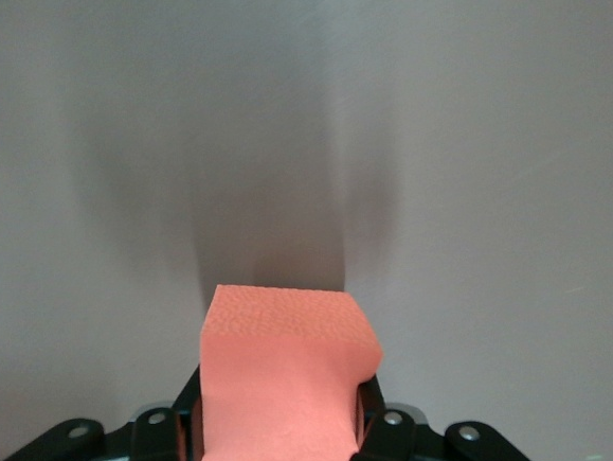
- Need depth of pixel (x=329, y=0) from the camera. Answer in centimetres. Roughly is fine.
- Approximately 17 cm.
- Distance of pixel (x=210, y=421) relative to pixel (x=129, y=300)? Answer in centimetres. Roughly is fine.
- approx 9 cm
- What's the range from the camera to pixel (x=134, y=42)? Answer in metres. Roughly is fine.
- It's roughly 0.18 m from the lens.
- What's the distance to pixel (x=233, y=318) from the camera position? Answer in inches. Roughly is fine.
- I'd estimate 6 in.
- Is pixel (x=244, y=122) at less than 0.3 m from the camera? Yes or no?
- Yes.
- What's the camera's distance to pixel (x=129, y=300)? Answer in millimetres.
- Maybe 195 mm.
